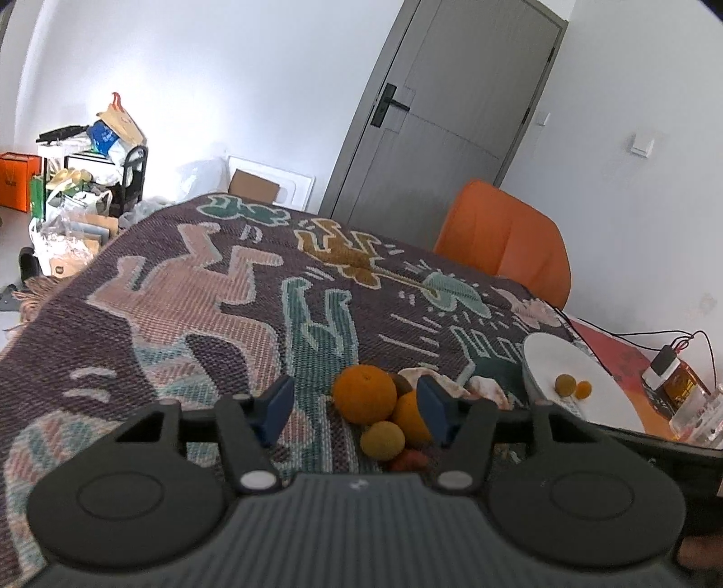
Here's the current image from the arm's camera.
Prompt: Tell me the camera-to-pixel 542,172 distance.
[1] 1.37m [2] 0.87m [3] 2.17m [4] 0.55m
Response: 1

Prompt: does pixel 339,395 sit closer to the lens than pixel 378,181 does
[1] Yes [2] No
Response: 1

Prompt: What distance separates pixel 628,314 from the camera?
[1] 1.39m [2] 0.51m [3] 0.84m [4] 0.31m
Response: 3

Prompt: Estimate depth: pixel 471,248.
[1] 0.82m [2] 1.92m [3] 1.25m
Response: 1

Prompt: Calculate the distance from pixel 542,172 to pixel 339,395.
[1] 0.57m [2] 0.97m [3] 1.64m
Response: 3

